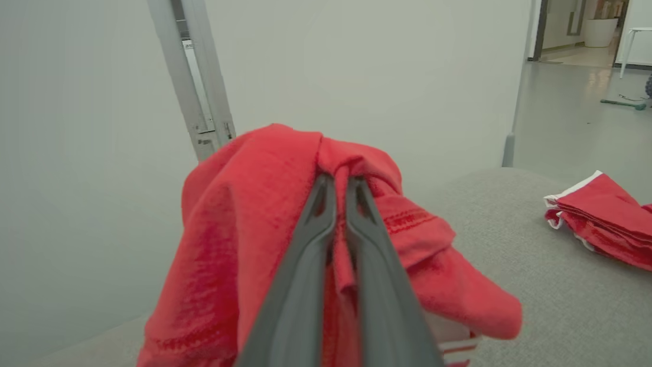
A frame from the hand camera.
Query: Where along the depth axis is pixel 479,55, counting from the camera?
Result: About 792 mm.
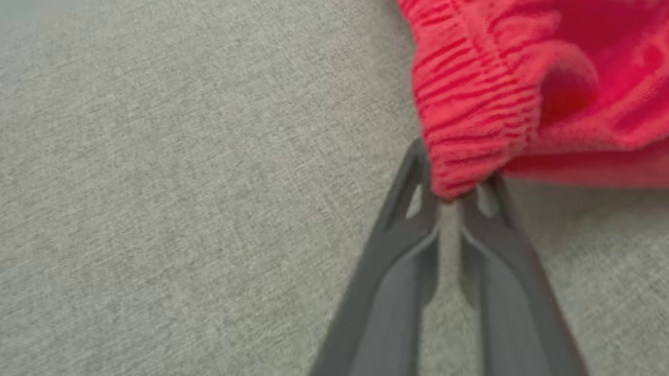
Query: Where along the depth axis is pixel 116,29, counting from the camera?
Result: About 259 mm.
